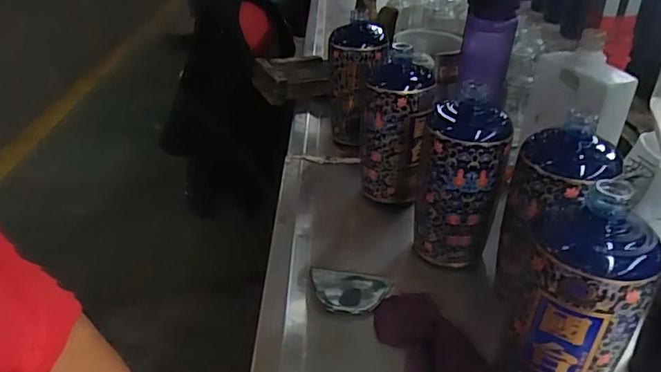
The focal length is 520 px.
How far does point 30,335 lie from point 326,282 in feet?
0.909

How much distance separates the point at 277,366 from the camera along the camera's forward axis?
70.4cm

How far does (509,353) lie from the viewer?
387mm

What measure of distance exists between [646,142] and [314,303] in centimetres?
44.7

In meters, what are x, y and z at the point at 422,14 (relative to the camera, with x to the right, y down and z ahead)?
(0.203, -0.375, 1.144)

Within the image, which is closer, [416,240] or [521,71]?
[416,240]

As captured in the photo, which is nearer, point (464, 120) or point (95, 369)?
point (95, 369)

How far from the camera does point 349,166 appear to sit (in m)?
0.742

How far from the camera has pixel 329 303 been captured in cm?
49.5

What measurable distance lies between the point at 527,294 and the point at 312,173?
1.330 feet

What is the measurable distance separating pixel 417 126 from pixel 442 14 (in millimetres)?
557

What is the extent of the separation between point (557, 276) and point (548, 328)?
0.042 m

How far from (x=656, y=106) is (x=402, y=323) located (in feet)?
0.918

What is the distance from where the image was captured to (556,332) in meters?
0.347

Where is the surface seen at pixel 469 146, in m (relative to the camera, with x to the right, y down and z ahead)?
(0.126, -0.035, 0.471)

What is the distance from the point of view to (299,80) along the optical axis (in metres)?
0.905

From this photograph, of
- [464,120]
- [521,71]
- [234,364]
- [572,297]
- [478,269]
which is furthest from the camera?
[234,364]

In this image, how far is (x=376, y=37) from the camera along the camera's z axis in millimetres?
717

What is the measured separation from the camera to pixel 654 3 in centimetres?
84.6

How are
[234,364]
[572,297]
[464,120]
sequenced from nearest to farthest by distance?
[572,297] < [464,120] < [234,364]

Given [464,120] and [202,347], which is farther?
[202,347]

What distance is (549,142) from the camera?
1.477ft

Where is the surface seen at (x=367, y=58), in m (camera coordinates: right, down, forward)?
(0.050, -0.173, 0.707)
